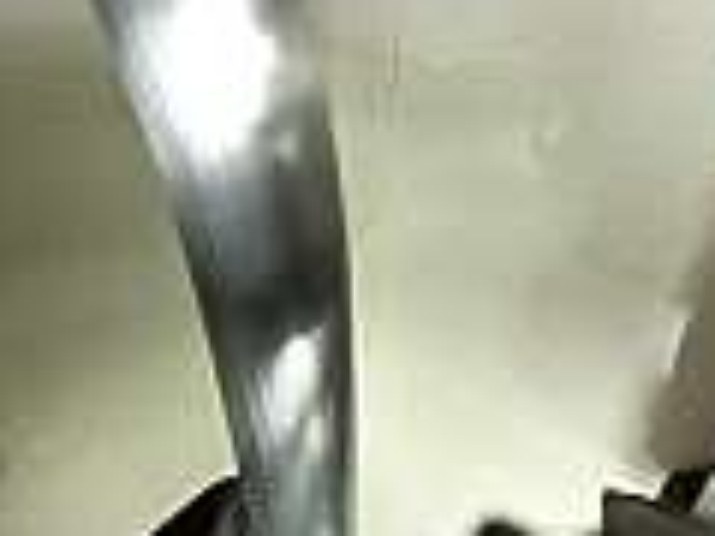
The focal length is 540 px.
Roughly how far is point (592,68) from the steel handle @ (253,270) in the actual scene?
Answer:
Estimated: 64.5 centimetres.
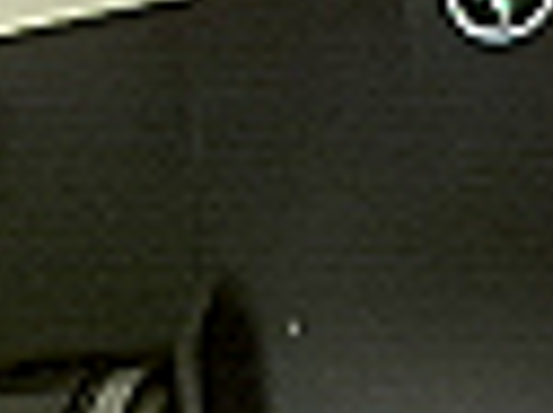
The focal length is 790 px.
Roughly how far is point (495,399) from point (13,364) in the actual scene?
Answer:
Estimated: 28.9 centimetres.
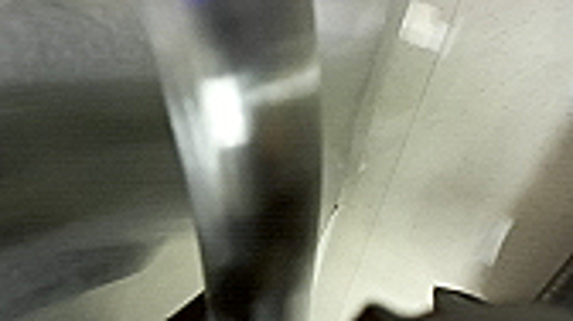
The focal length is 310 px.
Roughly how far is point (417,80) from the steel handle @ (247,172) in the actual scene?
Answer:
Estimated: 75.0 centimetres.
